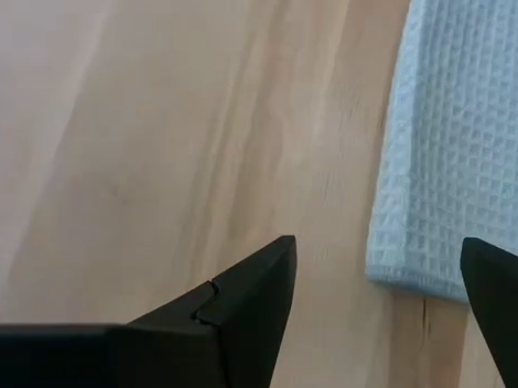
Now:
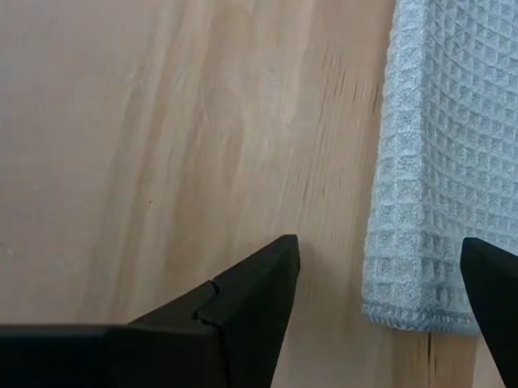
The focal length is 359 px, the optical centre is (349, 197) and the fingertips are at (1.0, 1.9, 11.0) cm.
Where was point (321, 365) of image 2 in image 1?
[330, 325]
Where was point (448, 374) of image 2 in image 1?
[440, 337]
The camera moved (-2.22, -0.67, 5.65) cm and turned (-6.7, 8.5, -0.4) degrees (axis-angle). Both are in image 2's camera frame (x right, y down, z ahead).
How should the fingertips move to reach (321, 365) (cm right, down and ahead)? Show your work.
Match in image 1: (330, 325)
Lens distortion: small
Without the rotation = (330, 325) rotated by (6.7, -8.5, 0.4) degrees = (277, 281)
Shift in y = 281 - 365 = -84 px
Pixels from centre = 281 - 197 = 84 px
Depth = (focal length * move down - pixels from centre * move ahead) / shift = (359 * (-0.67) - 84 * 5.65) / (-84) = (-240.53 - 474.6) / (-84) = -715.13 / (-84) = 8.5 cm
Right of the camera = (x - centre x) * depth / focal length = (321 - 349) * 8.5 / 359 = -0.7 cm
Down from the camera = (y - centre y) * depth / focal length = (365 - 197) * 8.5 / 359 = 4.0 cm
From the fingertips = (right, down, depth) - fingertips = (-0.7, 4.0, 8.5) - (1.0, 1.9, 11.0) = (-1.7, 2.1, -2.5) cm
Between the fingers? maybe
